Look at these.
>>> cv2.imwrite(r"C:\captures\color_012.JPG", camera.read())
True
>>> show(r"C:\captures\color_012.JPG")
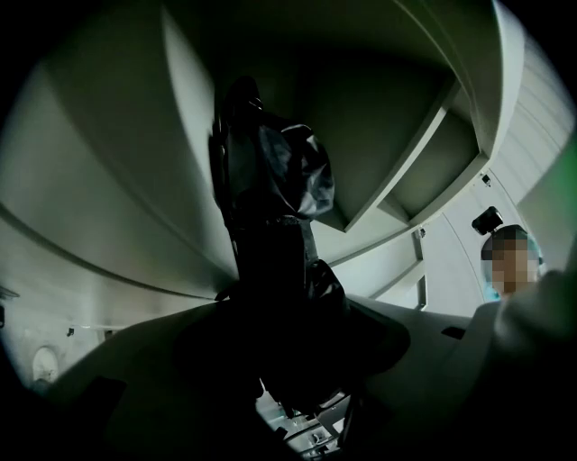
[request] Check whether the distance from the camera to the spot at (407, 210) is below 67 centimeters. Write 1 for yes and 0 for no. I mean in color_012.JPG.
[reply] 1
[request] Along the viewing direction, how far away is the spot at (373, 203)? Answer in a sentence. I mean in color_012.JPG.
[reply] The distance between the lens and the spot at (373, 203) is 18.7 centimeters.
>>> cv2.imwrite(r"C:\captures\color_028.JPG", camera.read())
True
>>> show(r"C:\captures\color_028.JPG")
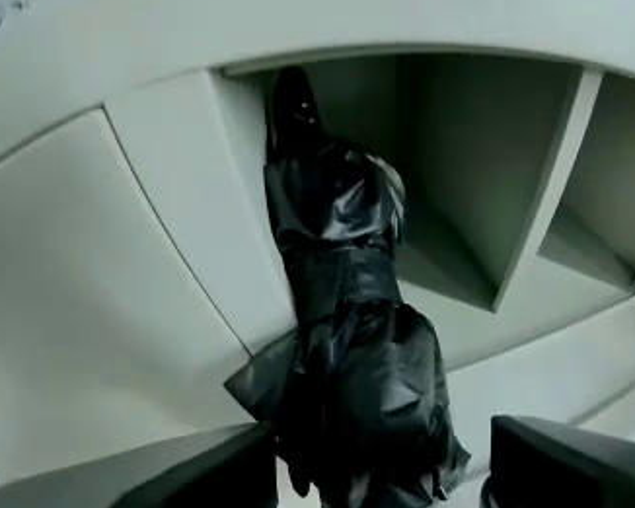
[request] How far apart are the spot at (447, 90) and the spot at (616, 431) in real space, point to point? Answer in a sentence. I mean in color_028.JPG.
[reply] As the crow flies, the spot at (447, 90) to the spot at (616, 431) is 44.1 centimeters.
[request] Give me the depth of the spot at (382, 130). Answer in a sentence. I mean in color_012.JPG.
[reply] The depth of the spot at (382, 130) is 13.4 centimeters.
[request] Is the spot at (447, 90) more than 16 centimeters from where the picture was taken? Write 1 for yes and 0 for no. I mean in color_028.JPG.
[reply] 1
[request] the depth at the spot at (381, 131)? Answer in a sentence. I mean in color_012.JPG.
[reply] The spot at (381, 131) has a depth from the camera of 13.6 centimeters.
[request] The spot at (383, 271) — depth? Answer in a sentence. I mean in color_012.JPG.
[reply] Relative to the camera, the spot at (383, 271) sits at a depth of 25.2 centimeters.
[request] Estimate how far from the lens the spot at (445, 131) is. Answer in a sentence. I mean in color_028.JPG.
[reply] Along the camera's viewing axis, the spot at (445, 131) is 32.4 centimeters out.
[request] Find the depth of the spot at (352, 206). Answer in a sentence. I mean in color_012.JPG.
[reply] Relative to the camera, the spot at (352, 206) sits at a depth of 23.1 centimeters.
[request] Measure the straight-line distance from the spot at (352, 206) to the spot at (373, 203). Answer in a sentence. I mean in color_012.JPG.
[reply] As the crow flies, the spot at (352, 206) to the spot at (373, 203) is 4.6 centimeters.
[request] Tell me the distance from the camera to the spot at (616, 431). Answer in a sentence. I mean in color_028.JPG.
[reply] The photo places the spot at (616, 431) at a depth of 17.8 centimeters.
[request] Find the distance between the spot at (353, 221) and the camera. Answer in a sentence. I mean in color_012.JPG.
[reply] Along the camera's viewing axis, the spot at (353, 221) is 23.6 centimeters out.
